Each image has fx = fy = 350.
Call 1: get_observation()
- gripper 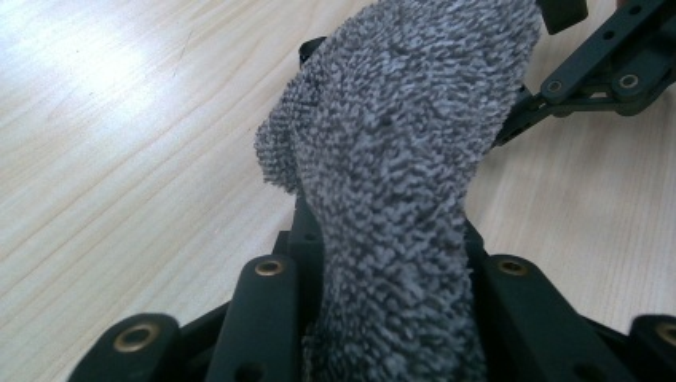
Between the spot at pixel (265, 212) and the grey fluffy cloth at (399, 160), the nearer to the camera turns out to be the grey fluffy cloth at (399, 160).
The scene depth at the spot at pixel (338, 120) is 0.069 metres.
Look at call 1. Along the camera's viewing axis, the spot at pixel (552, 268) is 0.147 metres out.
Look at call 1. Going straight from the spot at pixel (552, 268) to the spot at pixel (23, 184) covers 0.235 metres.
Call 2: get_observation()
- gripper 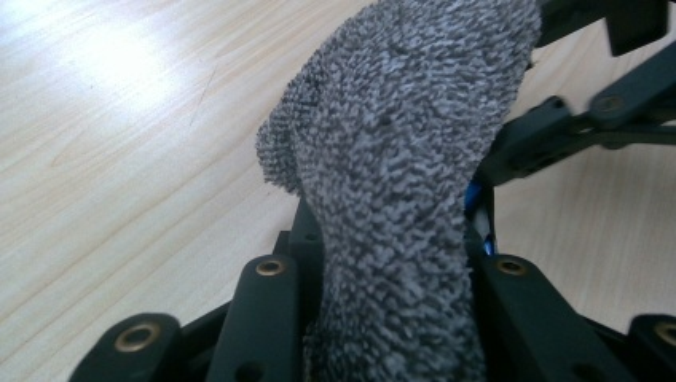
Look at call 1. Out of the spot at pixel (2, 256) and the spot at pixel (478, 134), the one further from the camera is the spot at pixel (2, 256).
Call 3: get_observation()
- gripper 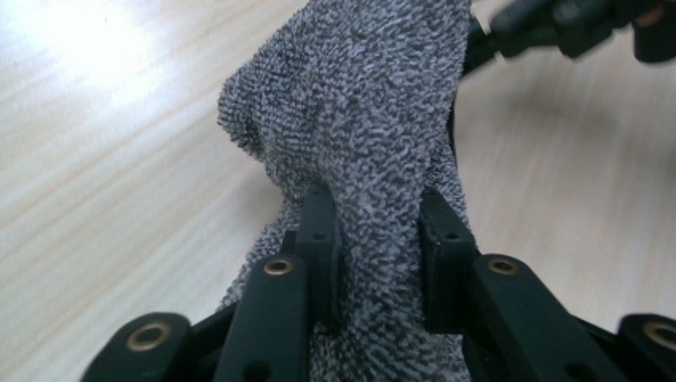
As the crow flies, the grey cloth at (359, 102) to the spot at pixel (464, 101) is 0.149 metres.
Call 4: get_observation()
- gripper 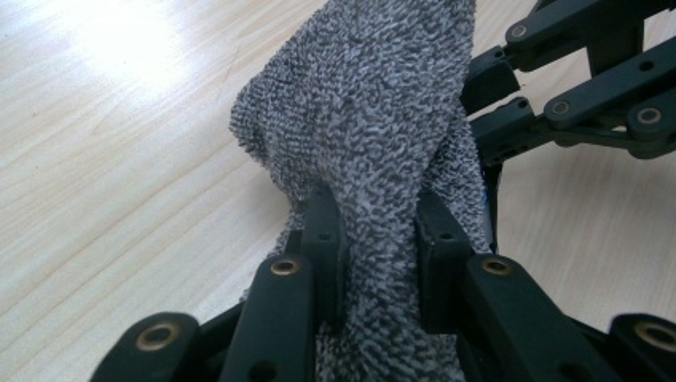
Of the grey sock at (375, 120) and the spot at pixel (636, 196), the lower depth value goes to the grey sock at (375, 120).
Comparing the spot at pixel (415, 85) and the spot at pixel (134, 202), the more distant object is the spot at pixel (134, 202).
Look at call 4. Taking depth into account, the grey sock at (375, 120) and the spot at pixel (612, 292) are 0.154 metres apart.
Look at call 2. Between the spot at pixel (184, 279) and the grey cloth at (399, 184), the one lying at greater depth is the spot at pixel (184, 279).
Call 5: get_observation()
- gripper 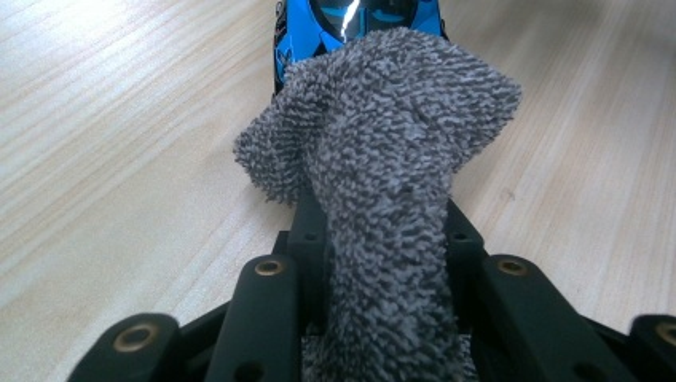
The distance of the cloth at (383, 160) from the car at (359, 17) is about 0.078 metres.
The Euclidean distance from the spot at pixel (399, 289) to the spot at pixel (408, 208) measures 0.015 metres.
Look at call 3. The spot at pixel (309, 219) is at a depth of 0.084 metres.
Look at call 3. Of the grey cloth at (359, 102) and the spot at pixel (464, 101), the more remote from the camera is the spot at pixel (464, 101).
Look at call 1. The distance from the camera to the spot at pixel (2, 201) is 0.149 metres.
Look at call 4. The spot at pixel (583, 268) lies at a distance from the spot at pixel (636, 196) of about 0.061 metres.
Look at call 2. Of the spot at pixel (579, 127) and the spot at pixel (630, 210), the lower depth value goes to the spot at pixel (579, 127).
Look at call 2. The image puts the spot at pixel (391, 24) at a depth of 0.075 metres.
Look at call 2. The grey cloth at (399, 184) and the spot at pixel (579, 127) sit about 0.079 metres from each other.
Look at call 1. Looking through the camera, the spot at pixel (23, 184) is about 0.153 metres away.
